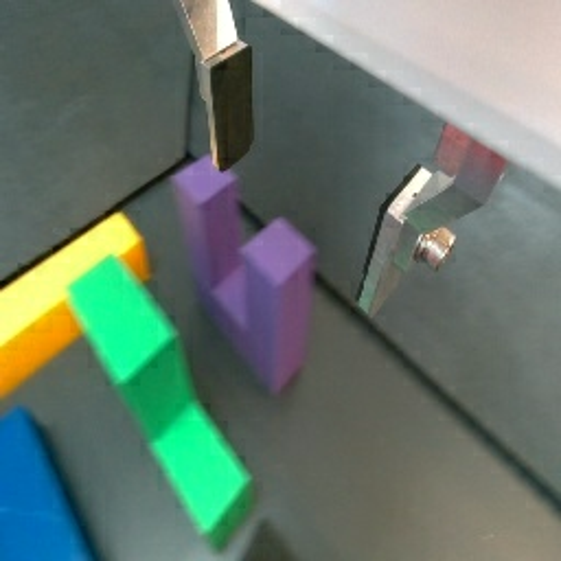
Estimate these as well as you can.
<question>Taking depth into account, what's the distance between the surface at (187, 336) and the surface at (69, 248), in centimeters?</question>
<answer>About 11.1 centimeters</answer>
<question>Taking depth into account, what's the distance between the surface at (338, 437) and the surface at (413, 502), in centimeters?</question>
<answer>About 5.7 centimeters</answer>
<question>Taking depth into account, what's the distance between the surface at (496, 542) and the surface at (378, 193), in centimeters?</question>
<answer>About 20.1 centimeters</answer>
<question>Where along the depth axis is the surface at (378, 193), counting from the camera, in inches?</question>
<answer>About 11.3 inches</answer>
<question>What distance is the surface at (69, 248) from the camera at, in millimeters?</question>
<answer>About 281 millimeters</answer>
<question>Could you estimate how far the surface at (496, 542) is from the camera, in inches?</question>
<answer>About 8.5 inches</answer>
